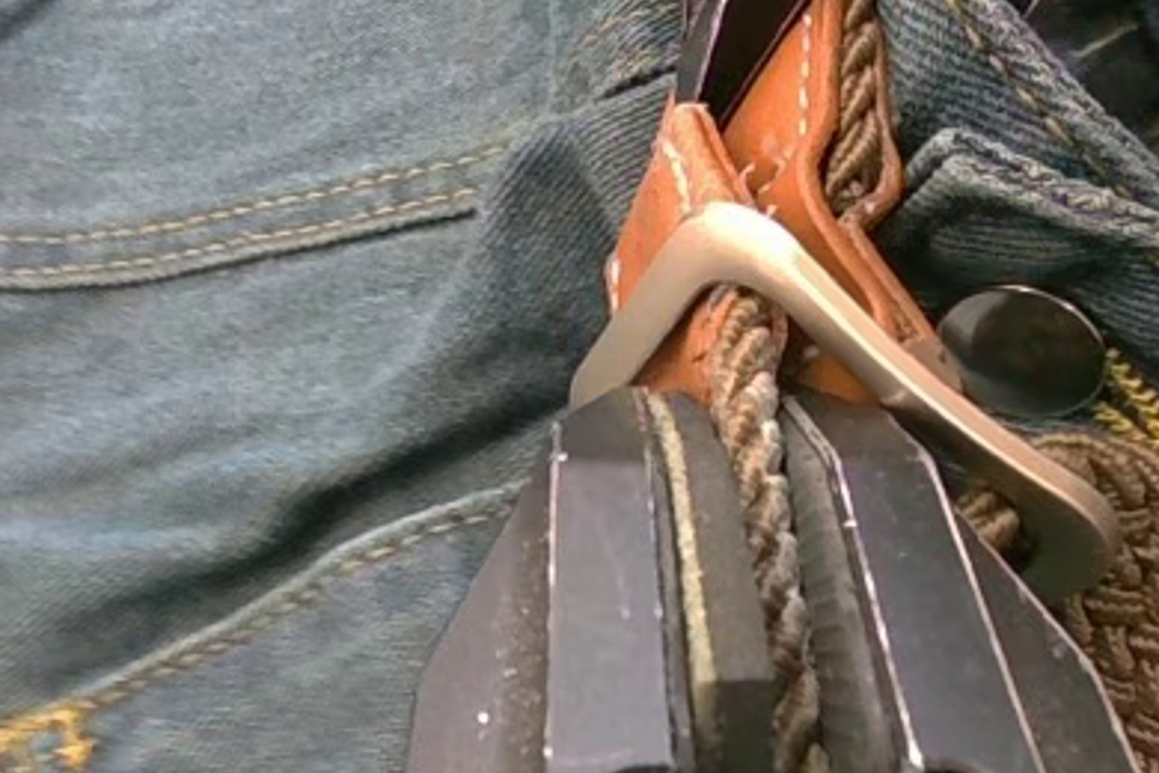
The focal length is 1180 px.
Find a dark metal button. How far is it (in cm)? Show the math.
Pixel: (1026, 352)
Opposite edges: (1022, 286), (1022, 414)
Apparent span = 414 − 286 = 128 px
True span ≈ 1.1 cm
Distance from the camera = focal length × true span / apparent span = 1180 × 1.1 / 128 = 10.1 cm
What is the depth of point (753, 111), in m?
0.10
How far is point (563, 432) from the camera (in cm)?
7.7
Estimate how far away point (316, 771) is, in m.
0.14
